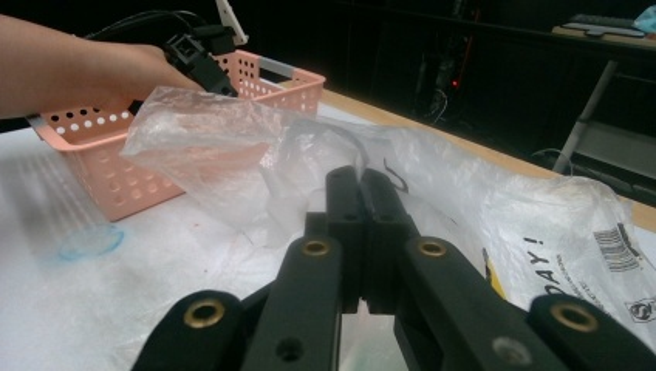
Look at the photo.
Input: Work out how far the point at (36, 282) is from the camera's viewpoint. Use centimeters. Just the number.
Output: 25.0
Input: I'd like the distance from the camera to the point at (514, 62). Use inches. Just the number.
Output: 62.5
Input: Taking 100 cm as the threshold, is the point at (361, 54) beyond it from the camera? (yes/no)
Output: yes
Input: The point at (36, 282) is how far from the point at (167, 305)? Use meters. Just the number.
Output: 0.107
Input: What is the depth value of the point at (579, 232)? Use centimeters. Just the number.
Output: 27.8
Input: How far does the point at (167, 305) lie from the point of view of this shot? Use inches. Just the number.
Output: 9.3
